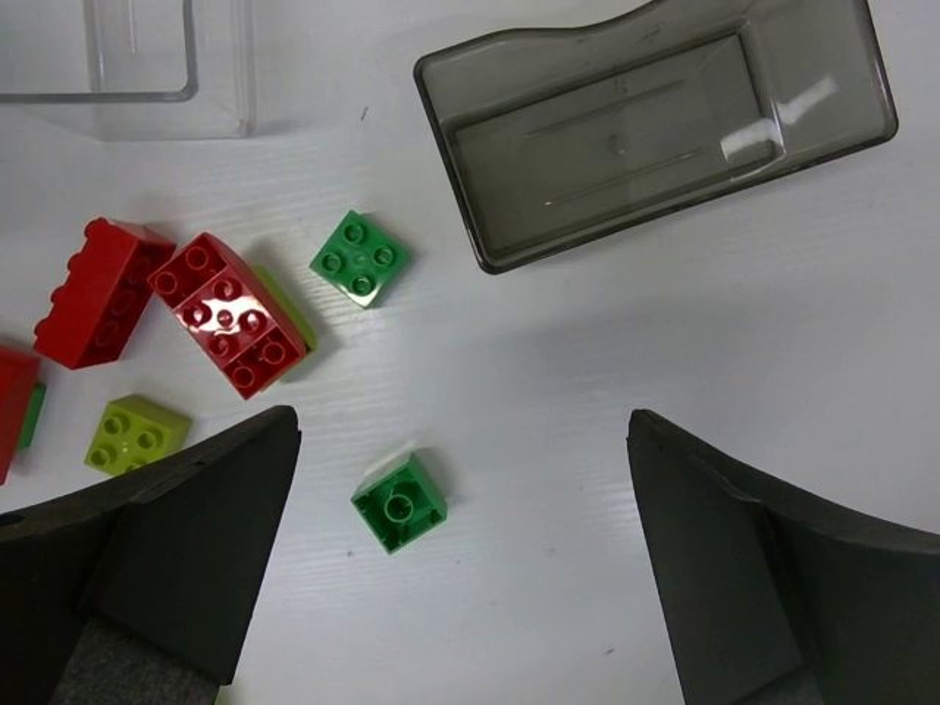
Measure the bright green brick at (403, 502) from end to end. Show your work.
Physical size ≈ 3.5 cm
Edges: (369, 525), (434, 483)
Size in pixels = √((434 - 369)² + (525 - 483)²) = 77 px
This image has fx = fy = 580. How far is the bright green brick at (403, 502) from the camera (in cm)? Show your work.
Distance = focal length × physical size / size in pixels = 580 × 3.5 / 77 = 26.4 cm
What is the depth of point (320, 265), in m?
0.25
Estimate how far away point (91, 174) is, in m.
0.26
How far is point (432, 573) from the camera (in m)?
0.29
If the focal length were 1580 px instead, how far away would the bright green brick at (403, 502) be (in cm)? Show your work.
Distance = focal length × physical size / size in pixels = 1580 × 3.5 / 77 = 71.8 cm
